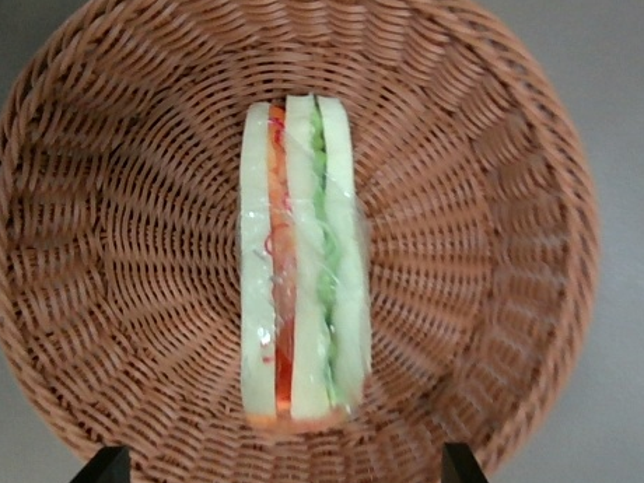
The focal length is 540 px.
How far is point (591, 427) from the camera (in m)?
0.334
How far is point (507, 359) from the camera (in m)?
0.284
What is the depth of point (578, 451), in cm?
33.7
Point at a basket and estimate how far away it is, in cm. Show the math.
Location: (79, 219)
Edges: (24, 393), (547, 84)
Size in the image = sqrt((547 - 24)**2 + (393 - 84)**2) = 607 px
Physical size ~ 29.2 cm
Distance = focal length * physical size / size in the image = 540 * 29.2 / 607 = 26.0 cm
